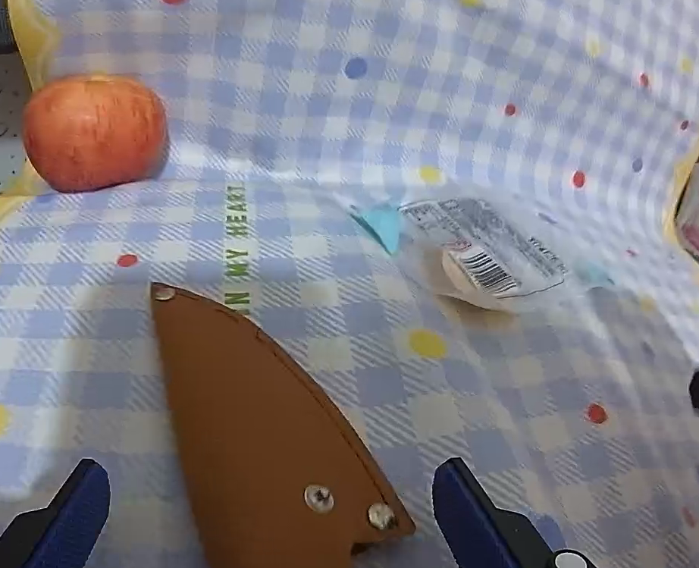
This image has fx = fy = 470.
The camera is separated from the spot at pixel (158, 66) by 234mm.
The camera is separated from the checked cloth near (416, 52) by 270mm.
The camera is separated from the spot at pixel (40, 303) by 155mm.
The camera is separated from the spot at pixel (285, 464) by 123mm.
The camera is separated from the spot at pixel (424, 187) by 320mm.
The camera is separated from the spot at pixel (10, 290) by 157mm.
